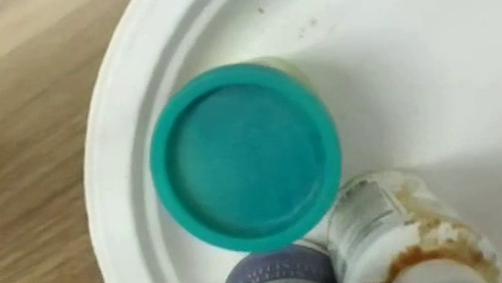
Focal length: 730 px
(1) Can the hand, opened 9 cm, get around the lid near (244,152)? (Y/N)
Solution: Y.
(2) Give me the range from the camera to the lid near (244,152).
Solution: Its depth is about 19.8 cm.
